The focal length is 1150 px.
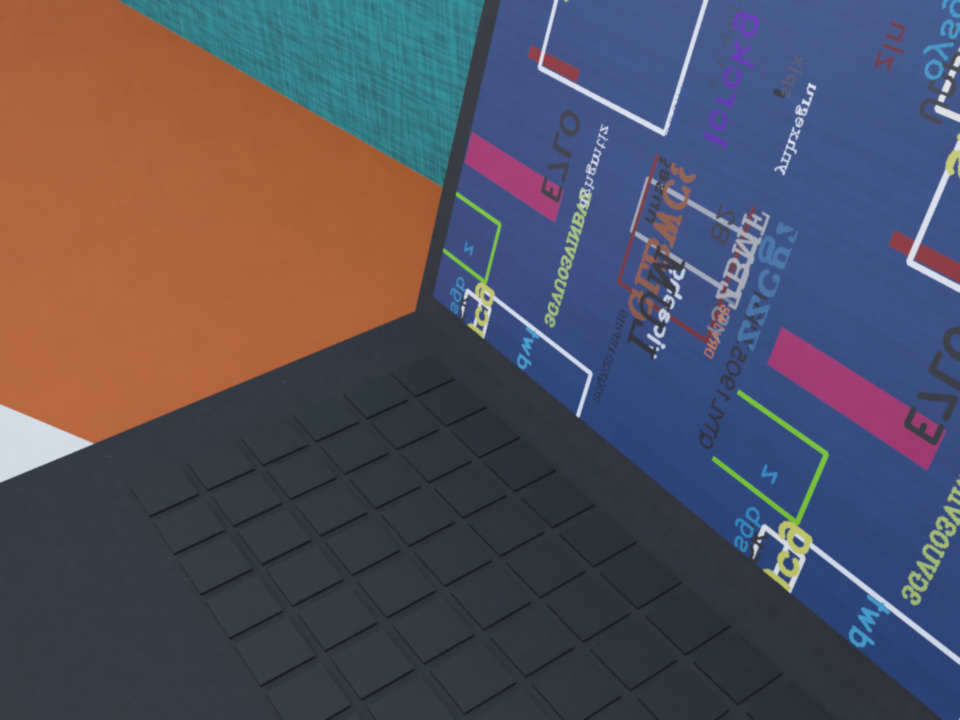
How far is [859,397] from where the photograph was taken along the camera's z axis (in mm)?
282

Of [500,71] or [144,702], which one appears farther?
[500,71]

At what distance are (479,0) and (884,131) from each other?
224 millimetres

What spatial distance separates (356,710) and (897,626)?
0.136 meters

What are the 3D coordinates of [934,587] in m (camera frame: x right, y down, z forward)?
(0.107, 0.054, 0.272)

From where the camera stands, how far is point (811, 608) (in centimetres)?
30.1

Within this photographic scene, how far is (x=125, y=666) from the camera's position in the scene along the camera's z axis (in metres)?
0.305

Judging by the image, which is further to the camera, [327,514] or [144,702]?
[327,514]

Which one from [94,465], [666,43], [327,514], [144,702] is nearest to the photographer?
[144,702]

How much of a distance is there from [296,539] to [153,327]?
0.486 ft

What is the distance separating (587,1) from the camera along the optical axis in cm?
34.3

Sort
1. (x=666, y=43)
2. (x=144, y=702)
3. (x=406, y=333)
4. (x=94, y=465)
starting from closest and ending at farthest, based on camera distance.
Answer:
1. (x=144, y=702)
2. (x=666, y=43)
3. (x=94, y=465)
4. (x=406, y=333)

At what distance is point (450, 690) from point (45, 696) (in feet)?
0.345

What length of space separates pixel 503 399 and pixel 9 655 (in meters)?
0.169

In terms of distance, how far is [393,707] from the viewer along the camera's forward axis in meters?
0.291

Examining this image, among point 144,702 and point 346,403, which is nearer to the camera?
point 144,702

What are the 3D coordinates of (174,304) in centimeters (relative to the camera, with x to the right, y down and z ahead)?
(-12.2, -2.2, 46.1)

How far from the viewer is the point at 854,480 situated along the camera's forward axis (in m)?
0.286

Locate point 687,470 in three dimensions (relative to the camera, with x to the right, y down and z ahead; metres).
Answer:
(0.060, 0.032, 0.331)

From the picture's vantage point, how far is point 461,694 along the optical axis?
29.3 centimetres

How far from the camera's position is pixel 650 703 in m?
0.289

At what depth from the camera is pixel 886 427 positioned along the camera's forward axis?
0.277m

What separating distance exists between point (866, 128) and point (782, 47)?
0.033 meters
